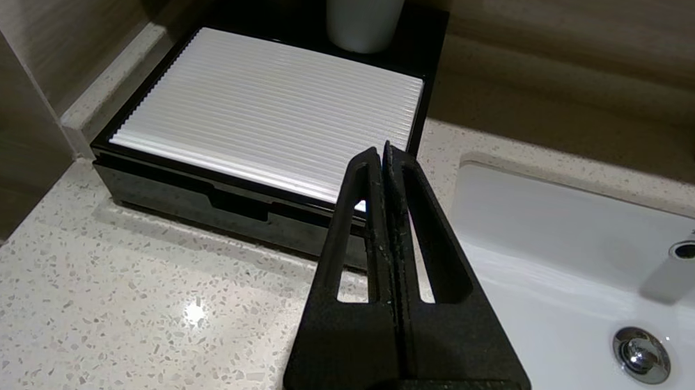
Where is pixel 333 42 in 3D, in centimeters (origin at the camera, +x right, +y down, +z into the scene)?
(-1.2, -13.1, 38.4)

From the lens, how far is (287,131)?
0.320m

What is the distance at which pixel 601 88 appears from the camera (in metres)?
0.449

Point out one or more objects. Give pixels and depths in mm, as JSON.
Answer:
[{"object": "box", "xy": [211, 198], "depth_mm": 302}]

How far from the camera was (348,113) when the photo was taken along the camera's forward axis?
337mm

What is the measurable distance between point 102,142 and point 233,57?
12.4 cm

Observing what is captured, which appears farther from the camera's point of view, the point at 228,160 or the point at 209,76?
the point at 209,76

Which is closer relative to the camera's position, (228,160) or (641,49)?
(228,160)

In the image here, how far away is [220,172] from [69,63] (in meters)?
0.157

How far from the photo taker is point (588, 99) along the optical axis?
1.498 feet

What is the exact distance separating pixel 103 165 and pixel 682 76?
51.2cm

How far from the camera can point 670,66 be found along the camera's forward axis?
0.426 meters

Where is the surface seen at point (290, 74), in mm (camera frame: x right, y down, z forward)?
(-46, -96, 356)

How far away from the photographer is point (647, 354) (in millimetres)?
471

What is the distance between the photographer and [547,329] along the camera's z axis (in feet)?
1.549

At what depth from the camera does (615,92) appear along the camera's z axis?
448 mm

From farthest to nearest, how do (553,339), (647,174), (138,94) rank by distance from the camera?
(553,339), (647,174), (138,94)

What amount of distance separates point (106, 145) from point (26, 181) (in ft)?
0.664
